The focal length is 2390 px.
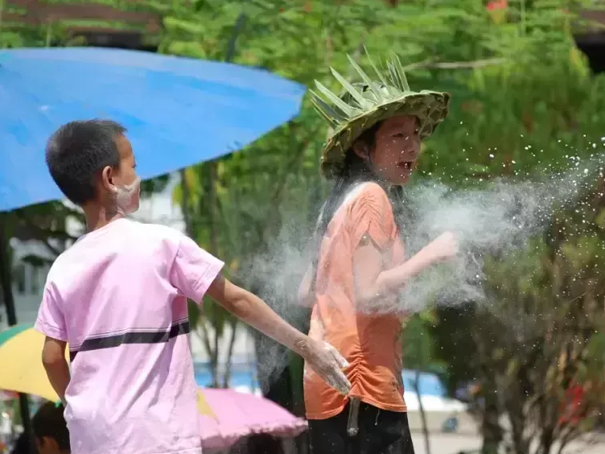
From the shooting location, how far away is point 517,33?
573 inches

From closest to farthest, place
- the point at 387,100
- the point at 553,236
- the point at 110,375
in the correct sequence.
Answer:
the point at 110,375 < the point at 387,100 < the point at 553,236

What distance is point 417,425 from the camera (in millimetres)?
17124

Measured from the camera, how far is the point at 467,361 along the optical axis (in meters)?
13.9

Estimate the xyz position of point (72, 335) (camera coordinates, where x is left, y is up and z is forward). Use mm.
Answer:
(568, -268, 5913)

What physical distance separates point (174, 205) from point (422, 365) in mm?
4415

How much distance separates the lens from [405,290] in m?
6.92

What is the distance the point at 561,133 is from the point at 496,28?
733 millimetres

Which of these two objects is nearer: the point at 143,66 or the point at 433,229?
the point at 433,229

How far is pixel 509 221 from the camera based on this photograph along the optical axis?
8.84 meters

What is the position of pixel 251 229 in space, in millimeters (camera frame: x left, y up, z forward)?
(270, -15, 12616)

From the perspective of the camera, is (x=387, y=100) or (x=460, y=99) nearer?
(x=387, y=100)

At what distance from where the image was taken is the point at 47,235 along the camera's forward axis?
13948 mm

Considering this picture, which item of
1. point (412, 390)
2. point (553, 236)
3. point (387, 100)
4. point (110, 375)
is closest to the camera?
point (110, 375)

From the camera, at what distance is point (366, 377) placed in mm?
6939

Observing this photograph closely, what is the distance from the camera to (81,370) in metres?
5.84

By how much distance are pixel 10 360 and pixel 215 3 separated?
13.1 ft

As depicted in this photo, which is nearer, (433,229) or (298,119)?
(433,229)

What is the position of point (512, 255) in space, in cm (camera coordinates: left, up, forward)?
(-103, -14, 1168)

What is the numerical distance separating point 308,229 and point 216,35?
3.56 metres

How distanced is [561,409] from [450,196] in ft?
16.0

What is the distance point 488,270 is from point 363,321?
509 centimetres

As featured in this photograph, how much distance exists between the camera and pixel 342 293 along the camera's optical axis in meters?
6.96
